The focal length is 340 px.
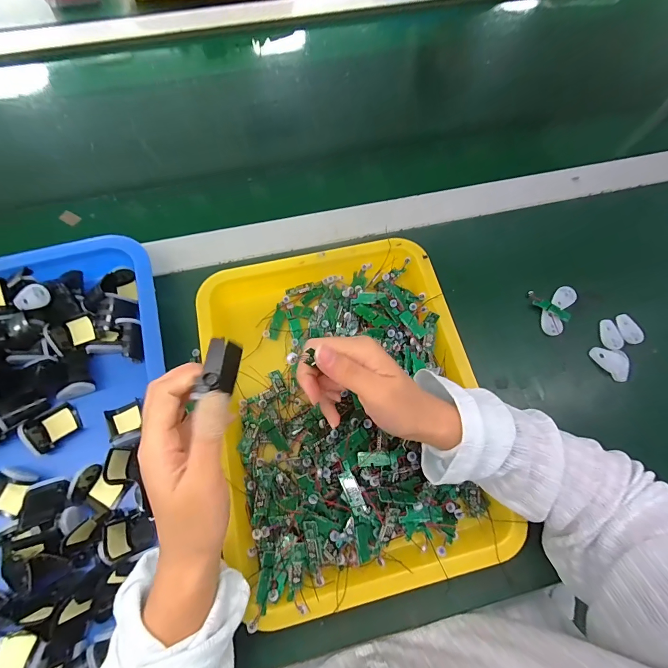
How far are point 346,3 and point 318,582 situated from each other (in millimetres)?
922

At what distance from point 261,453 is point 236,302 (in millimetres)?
163

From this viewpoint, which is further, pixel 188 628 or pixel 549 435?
pixel 549 435

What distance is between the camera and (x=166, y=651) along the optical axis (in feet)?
0.64

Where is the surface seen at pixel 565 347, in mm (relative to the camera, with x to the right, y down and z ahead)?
(262, 16, 386)

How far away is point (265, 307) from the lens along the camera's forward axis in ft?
1.28

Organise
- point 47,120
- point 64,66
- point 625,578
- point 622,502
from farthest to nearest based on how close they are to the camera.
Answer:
point 64,66 > point 47,120 > point 622,502 > point 625,578

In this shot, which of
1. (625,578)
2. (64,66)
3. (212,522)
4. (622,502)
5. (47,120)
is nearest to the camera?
(212,522)

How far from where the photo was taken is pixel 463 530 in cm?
30.8

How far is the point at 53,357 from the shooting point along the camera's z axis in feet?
1.15

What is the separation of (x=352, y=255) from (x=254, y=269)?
4.44 inches

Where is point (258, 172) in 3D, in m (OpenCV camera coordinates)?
(-0.110, -0.233, 0.493)

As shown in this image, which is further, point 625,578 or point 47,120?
point 47,120

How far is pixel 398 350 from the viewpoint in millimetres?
354

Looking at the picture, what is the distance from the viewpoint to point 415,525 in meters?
0.30

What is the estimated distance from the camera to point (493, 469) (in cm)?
25.1

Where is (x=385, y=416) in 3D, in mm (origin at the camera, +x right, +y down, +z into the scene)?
(34, 54, 225)

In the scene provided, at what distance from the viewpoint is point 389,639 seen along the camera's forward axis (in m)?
0.30

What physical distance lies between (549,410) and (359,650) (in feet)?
0.95

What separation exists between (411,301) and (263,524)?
26.8 centimetres

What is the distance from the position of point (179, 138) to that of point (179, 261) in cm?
21.6

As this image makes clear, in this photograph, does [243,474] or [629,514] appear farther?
[243,474]

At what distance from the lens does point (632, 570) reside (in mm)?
226
